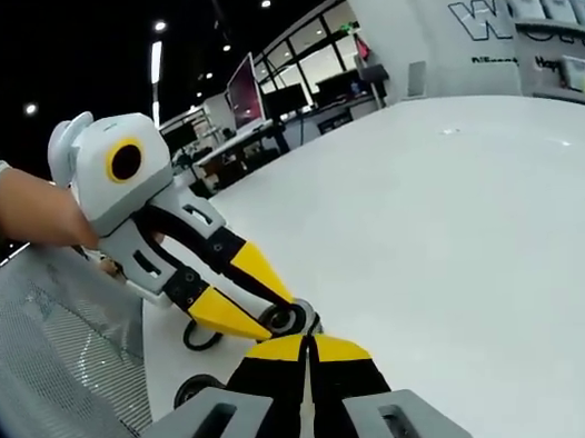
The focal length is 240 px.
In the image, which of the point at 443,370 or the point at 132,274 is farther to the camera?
the point at 132,274

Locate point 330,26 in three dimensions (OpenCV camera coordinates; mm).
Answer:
(497, -2793, 2523)

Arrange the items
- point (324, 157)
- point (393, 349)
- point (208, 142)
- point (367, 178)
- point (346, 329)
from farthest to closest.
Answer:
1. point (208, 142)
2. point (324, 157)
3. point (367, 178)
4. point (346, 329)
5. point (393, 349)

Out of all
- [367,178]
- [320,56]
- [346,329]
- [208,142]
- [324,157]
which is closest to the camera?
[346,329]

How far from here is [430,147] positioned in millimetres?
328

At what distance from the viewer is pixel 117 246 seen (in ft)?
0.40

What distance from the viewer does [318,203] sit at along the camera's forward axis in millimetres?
308

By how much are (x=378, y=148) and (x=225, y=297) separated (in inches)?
15.85

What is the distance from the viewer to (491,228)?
141 millimetres

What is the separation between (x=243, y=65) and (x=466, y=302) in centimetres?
84.0

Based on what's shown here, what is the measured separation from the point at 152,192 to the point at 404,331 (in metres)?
0.18

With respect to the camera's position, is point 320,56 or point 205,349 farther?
point 320,56

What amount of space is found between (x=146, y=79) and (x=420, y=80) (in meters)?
3.71

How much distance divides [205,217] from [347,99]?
7.633 feet

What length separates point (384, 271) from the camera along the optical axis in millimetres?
163

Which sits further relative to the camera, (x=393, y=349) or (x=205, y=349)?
(x=205, y=349)

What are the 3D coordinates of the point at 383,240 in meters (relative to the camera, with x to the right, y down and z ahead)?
(0.078, 0.019, 0.193)

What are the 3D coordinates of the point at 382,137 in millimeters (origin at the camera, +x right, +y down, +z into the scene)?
(202, -187, 485)

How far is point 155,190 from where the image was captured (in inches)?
5.26

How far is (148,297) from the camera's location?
0.12m

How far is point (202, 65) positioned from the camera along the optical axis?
3248 mm

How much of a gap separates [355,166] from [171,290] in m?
0.34

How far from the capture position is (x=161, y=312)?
0.748 ft
